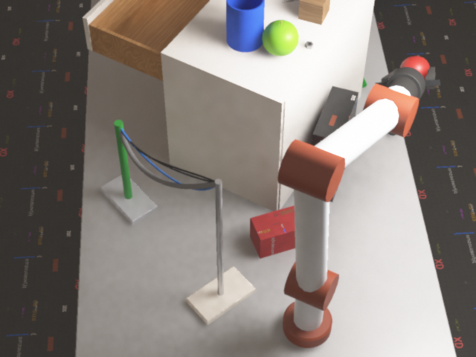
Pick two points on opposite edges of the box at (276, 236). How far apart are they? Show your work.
Physical span ≈ 9.0 cm
Opposite edges: (269, 213), (281, 252)
Span in pixels = √((281 - 269)² + (252 - 213)²) = 41 px
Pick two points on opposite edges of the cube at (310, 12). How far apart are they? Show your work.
Physical span ≈ 6.2 cm
Opposite edges: (299, 12), (328, 12)
Span in pixels = 328 - 299 = 29 px
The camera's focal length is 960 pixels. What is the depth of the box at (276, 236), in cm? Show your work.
Depth = focal length × physical span / span in pixels = 960 × 9.0 / 41 = 210.7 cm
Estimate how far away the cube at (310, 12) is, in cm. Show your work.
Depth = focal length × physical span / span in pixels = 960 × 6.2 / 29 = 205.2 cm
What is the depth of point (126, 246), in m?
2.117
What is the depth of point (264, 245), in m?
2.061
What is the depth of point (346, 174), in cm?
225.0
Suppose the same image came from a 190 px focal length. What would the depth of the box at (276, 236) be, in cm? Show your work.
Depth = focal length × physical span / span in pixels = 190 × 9.0 / 41 = 41.7 cm
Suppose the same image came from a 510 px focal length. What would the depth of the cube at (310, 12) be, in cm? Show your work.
Depth = focal length × physical span / span in pixels = 510 × 6.2 / 29 = 109.0 cm
